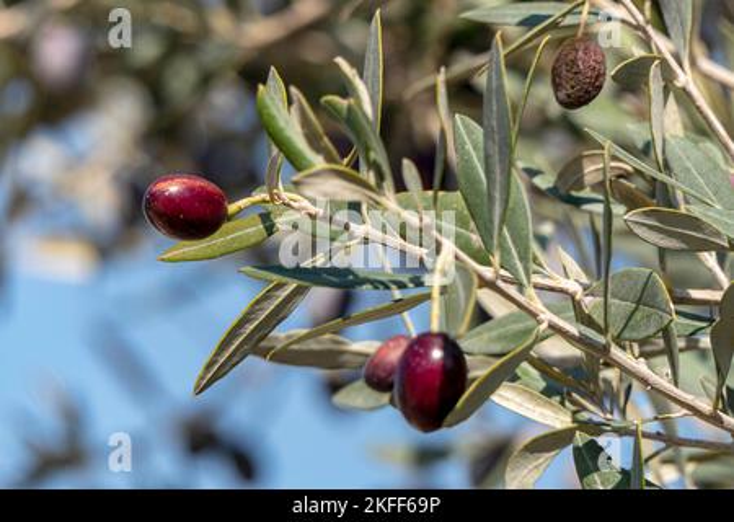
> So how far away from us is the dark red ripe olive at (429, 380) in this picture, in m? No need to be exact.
0.49
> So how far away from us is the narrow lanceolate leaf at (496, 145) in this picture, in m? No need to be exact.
0.50
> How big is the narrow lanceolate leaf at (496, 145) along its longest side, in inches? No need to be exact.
2
